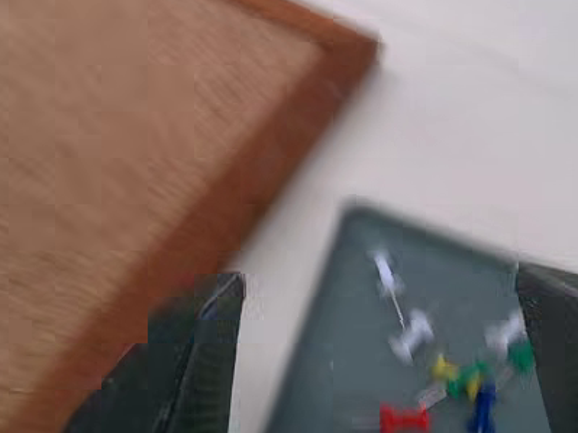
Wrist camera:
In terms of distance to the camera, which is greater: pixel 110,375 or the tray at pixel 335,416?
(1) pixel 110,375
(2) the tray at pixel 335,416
(2)
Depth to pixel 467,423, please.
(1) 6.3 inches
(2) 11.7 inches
(1)
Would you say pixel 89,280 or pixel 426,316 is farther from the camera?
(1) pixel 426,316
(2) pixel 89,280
(1)
